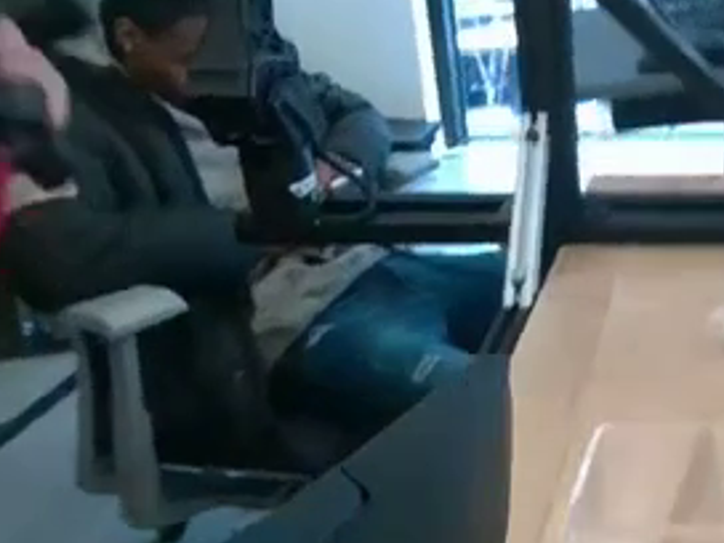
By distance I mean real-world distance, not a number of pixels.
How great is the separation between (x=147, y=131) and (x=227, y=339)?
0.31 metres

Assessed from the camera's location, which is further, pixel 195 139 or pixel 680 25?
pixel 195 139

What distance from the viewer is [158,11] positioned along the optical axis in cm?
121.6

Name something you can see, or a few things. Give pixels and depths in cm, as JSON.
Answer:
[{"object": "seated person", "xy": [129, 158], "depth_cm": 123.2}, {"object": "holder", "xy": [653, 541], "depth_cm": 36.3}]

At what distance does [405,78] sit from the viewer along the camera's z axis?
11.159ft

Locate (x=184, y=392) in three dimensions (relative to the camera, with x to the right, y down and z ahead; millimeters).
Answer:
(-222, 158, 1220)

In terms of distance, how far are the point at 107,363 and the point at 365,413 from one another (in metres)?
0.34

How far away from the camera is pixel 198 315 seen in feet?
3.88

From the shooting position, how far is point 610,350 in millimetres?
516

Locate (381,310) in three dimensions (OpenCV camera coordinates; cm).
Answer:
(3.3, 5.2, 120.7)

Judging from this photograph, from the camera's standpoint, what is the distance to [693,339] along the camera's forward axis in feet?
1.68

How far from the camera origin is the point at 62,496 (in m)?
1.91

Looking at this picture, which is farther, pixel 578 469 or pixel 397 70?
pixel 397 70

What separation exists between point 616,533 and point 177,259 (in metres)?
0.85

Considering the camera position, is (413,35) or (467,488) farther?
(413,35)

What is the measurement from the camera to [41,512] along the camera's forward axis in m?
1.88

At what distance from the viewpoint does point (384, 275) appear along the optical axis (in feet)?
4.30

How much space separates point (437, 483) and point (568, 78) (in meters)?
0.59
